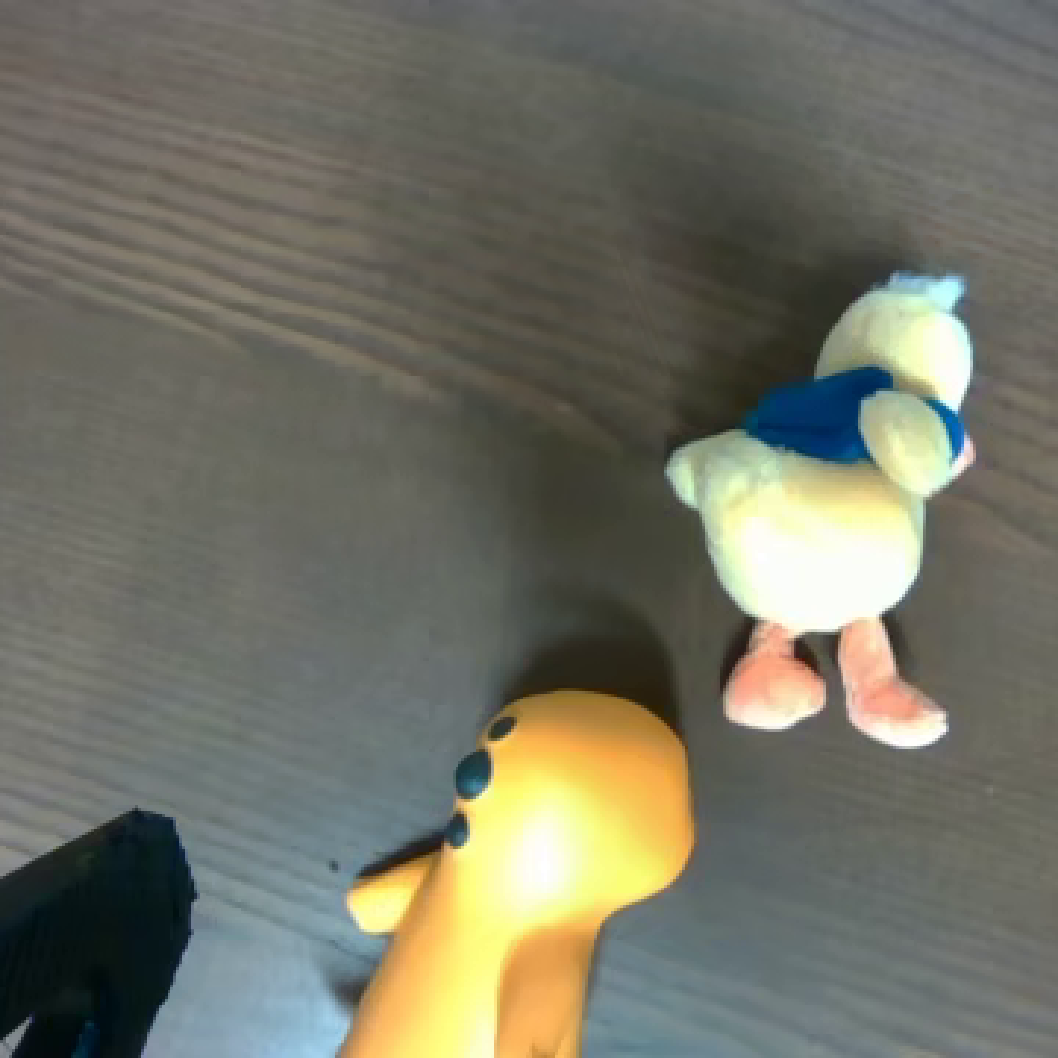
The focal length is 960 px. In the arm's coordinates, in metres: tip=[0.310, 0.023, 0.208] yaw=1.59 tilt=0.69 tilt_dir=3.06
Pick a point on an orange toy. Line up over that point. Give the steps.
Orange toy: pixel (568, 839)
Where the gripper would land: (567, 799)
Offset right in the image ≈ 0.001 m
Offset up in the image ≈ -0.010 m
Image right, in the arm's axes = (cos(yaw), sin(yaw)) = (cos(1.59), sin(1.59)) = (-0.019, 1.000)
Image up, in the arm's axes = (-sin(yaw), cos(yaw)) = (-1.000, -0.019)
Move = offset right · image right + offset up · image up = 0.001 · (-0.019, 1.000) + (-0.010) · (-1.000, -0.019) = (0.010, 0.001) m
Target = tip + move = (0.310, 0.023) + (0.010, 0.001) = (0.320, 0.024) m
Distance to move = √(0.010² + 0.001²) = 0.010 m
Lined up before moving (within 0.02 m)? 0.010 < 0.02, so yes
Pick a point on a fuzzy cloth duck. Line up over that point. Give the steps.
Fuzzy cloth duck: pixel (809, 486)
Where the gripper would land: (567, 799)
Offset right in the image ≈ 0.066 m
Offset up in the image ≈ 0.086 m
Image right, in the arm's axes = (cos(yaw), sin(yaw)) = (cos(1.59), sin(1.59)) = (-0.019, 1.000)
Image up, in the arm's axes = (-sin(yaw), cos(yaw)) = (-1.000, -0.019)
Move = offset right · image right + offset up · image up = 0.066 · (-0.019, 1.000) + 0.086 · (-1.000, -0.019) = (-0.087, 0.064) m
Target = tip + move = (0.310, 0.023) + (-0.087, 0.064) = (0.223, 0.087) m
Distance to move = √((-0.087)² + 0.064²) = 0.108 m
Lined up before moving (within 0.02 m)? 0.108 ≥ 0.02, so no
